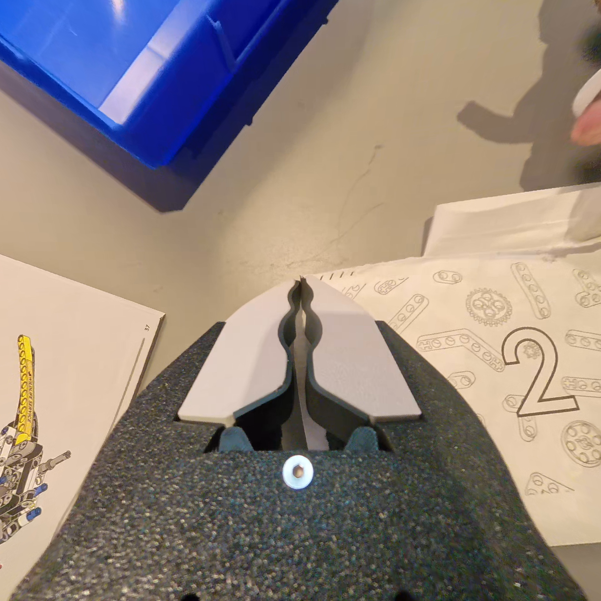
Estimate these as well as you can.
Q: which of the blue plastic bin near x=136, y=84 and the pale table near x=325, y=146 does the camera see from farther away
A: pale table
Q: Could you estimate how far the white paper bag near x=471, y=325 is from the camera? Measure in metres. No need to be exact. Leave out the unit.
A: 0.13
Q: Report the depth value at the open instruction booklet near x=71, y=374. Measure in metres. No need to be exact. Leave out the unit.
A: 0.15
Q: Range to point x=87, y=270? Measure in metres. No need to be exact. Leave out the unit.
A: 0.15
